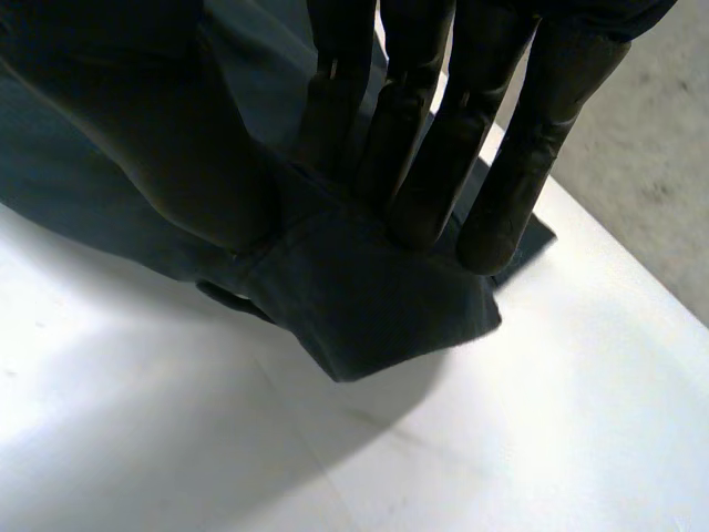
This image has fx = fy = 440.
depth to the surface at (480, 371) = 25 cm
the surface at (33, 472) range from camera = 13 cm
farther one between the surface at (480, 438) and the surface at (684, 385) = the surface at (684, 385)
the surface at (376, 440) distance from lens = 19 cm
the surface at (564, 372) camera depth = 29 cm
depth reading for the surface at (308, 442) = 17 cm
